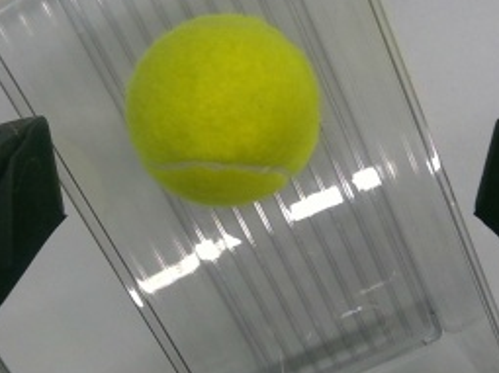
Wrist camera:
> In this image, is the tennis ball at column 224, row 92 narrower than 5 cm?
No
